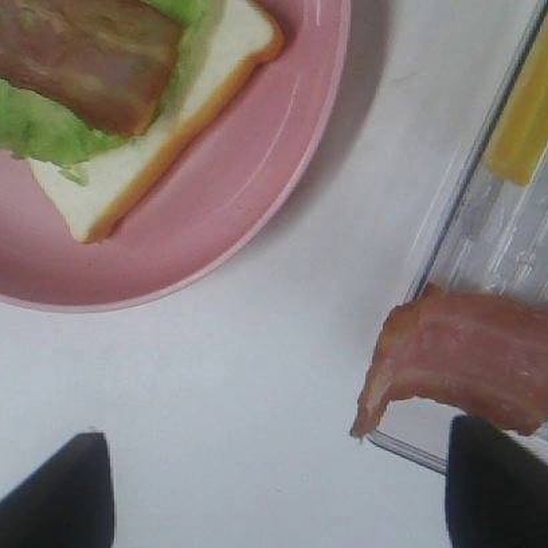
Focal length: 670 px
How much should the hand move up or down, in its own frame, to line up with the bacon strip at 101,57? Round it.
up by 7 centimetres
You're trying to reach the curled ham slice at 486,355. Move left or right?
right
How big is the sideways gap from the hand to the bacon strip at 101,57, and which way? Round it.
left by 5 centimetres
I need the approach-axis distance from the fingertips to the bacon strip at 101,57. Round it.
14 centimetres
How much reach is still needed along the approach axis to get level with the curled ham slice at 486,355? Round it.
12 centimetres
